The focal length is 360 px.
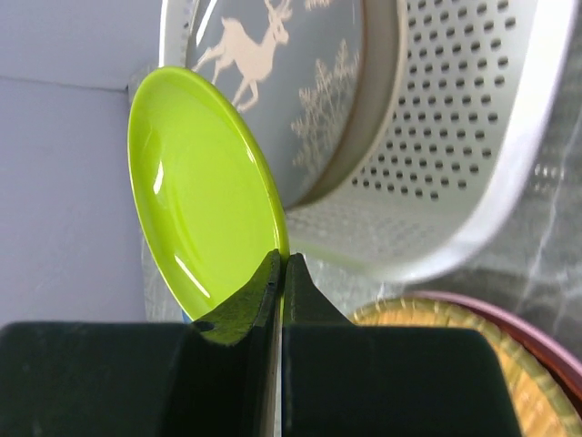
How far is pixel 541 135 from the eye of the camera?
5.12 inches

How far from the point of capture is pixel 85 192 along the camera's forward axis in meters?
0.702

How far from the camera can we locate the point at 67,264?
0.683 metres

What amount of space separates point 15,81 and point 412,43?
709mm

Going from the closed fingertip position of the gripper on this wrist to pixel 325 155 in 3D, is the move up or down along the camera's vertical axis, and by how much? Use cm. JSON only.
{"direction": "up", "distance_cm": 5.6}

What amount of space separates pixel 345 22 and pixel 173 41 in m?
0.236

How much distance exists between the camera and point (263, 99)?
0.910ft

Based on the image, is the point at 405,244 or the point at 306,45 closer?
the point at 405,244

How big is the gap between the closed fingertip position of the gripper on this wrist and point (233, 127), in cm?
5.8

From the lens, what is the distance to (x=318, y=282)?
13.77 inches

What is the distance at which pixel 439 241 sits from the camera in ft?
0.541

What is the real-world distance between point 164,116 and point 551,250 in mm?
234

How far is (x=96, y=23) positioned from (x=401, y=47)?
46.2cm

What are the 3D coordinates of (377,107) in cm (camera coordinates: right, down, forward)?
(4.6, -6.2, 20.5)

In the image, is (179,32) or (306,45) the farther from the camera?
(179,32)

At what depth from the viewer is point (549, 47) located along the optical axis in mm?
124

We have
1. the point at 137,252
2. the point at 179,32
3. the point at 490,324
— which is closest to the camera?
the point at 490,324

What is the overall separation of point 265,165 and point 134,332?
4.15 inches

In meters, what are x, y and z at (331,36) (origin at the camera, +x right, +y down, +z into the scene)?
(0.020, -0.108, 0.214)

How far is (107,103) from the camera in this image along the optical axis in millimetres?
728

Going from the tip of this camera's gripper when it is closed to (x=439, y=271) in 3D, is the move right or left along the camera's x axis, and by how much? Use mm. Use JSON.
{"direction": "right", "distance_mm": 70}

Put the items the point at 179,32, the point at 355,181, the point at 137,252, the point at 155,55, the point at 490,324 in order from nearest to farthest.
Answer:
1. the point at 490,324
2. the point at 355,181
3. the point at 179,32
4. the point at 155,55
5. the point at 137,252

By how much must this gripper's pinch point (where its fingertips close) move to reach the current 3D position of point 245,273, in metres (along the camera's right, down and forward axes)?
(-0.022, 0.012, 0.041)

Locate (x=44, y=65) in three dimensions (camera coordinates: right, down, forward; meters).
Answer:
(-0.430, -0.256, 0.598)

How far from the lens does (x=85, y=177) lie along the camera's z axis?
0.702 meters

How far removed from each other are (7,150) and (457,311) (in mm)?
755

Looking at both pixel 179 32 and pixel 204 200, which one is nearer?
pixel 204 200
